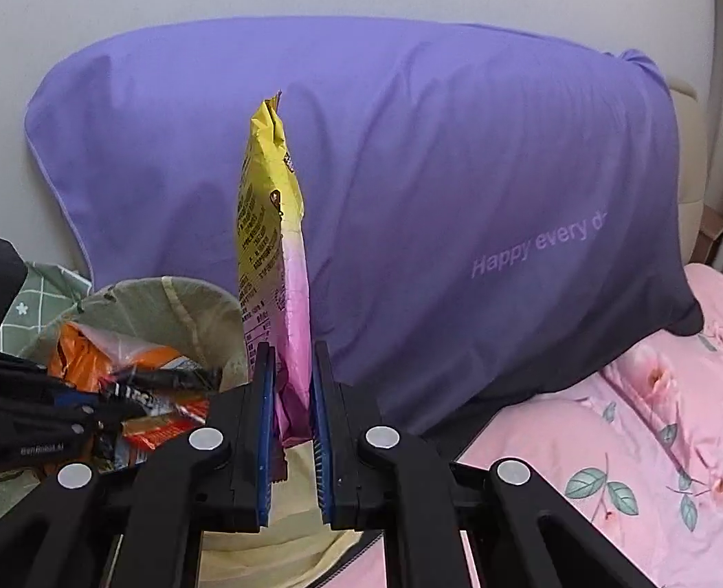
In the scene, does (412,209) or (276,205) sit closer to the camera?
(276,205)

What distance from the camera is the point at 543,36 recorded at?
569 mm

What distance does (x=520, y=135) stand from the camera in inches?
18.25

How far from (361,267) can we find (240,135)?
167 mm

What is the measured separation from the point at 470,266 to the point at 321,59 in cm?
28.3

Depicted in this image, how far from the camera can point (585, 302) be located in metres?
0.624

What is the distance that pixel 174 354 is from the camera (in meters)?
0.279

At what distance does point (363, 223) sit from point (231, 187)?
4.90 inches

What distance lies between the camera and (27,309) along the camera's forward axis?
1.179 ft

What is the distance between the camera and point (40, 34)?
10.90 inches

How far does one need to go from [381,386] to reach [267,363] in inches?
16.06

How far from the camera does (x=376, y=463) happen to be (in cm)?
7.8

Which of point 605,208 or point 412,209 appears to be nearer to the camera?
point 412,209

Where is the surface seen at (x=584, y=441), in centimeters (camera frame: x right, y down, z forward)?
(32.4, 21.3, 52.3)

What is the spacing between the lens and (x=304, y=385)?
104 millimetres

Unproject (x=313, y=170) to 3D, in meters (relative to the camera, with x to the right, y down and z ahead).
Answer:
(-0.040, -0.105, 0.352)

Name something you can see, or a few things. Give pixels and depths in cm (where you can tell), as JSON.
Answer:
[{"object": "pink floral quilt", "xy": [666, 442]}, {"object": "purple pillow", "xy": [425, 201], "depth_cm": 42.0}]

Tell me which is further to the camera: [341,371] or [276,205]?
[341,371]
